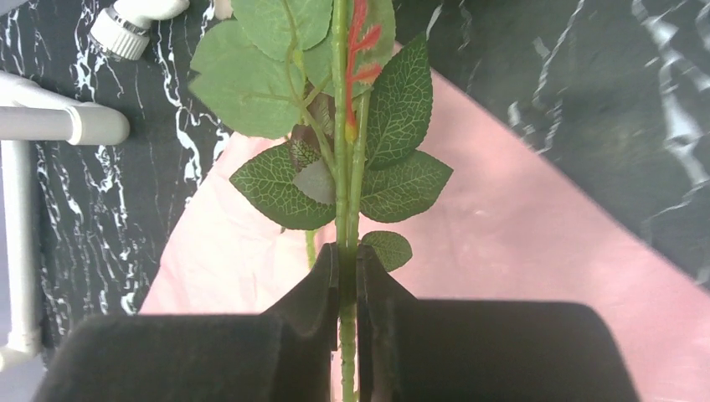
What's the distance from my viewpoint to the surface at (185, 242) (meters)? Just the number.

0.328

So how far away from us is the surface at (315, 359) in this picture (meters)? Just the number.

0.049

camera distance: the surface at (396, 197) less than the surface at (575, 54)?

yes

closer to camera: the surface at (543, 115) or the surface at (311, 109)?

surface at (311, 109)

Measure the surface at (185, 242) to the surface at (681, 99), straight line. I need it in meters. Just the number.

0.352

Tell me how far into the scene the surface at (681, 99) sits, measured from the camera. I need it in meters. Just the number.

0.158

